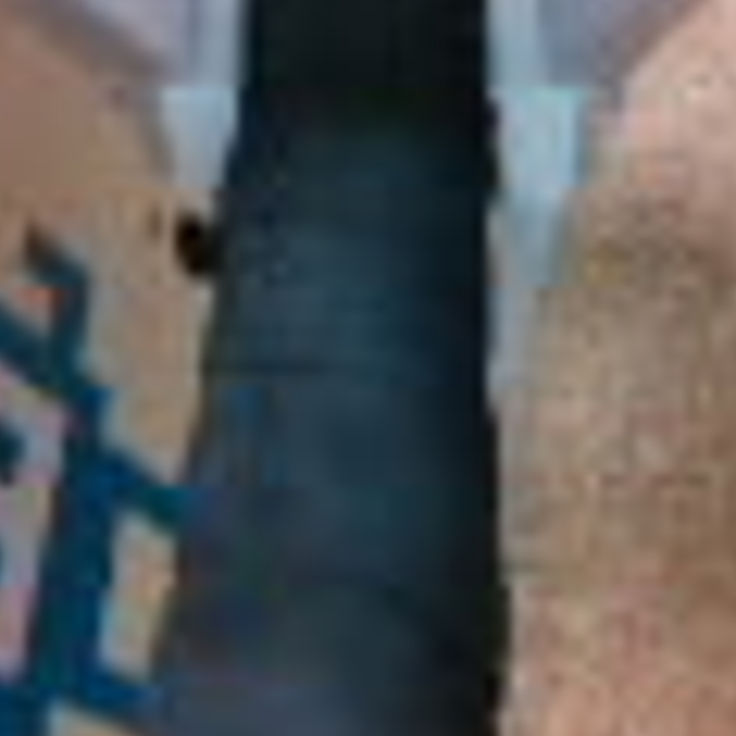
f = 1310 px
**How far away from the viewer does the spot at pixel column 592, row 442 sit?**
Roughly 27.2 cm from the viewpoint.

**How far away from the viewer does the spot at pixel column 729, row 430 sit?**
Roughly 26.1 cm from the viewpoint.

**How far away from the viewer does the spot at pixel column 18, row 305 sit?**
Roughly 16.2 cm from the viewpoint.

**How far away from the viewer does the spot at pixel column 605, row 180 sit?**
Roughly 30.1 cm from the viewpoint.

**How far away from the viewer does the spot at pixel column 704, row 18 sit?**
Roughly 30.9 cm from the viewpoint.

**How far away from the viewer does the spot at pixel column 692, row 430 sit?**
Roughly 26.4 cm from the viewpoint.

